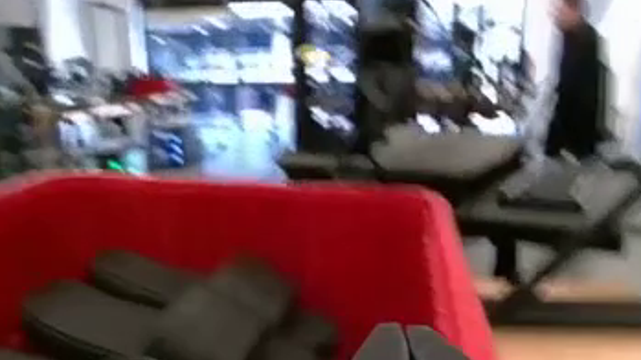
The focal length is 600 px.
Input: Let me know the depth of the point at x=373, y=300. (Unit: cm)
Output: 62.7
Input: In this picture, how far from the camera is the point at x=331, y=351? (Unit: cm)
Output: 55.7
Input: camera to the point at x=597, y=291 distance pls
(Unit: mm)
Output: 817
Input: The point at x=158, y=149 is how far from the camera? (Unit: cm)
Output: 568.7
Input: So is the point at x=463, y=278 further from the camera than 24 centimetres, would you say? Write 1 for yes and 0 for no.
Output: 1
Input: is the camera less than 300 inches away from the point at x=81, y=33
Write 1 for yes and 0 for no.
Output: 1
